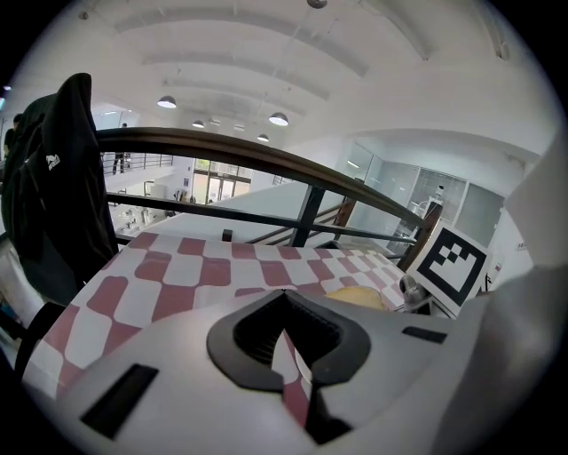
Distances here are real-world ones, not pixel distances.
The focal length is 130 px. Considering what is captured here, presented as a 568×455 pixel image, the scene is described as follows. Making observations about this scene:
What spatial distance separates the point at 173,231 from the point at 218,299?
212.8cm

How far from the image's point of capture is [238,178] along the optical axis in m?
6.101

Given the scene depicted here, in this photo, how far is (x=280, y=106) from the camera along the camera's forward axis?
3.593 meters

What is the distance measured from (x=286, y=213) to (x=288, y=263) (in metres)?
1.713

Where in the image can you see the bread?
(359,295)

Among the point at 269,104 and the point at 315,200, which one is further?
the point at 269,104

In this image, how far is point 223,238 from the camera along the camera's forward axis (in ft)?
6.279

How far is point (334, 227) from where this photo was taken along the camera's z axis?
23.53 inches

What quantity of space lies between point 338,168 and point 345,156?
0.335 m

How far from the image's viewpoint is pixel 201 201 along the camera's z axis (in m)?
6.261

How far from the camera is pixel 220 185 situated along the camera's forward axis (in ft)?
20.120

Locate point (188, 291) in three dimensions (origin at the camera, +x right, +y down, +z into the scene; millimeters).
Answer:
(-167, 118, 195)

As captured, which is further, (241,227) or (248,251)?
(241,227)

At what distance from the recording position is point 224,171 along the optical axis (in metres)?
5.886

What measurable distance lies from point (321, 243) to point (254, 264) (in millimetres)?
2128

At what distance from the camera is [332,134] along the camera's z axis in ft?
8.916

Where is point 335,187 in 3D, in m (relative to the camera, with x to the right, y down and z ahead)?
(0.198, -0.145, 0.471)

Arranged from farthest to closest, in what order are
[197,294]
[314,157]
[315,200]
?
[314,157], [315,200], [197,294]
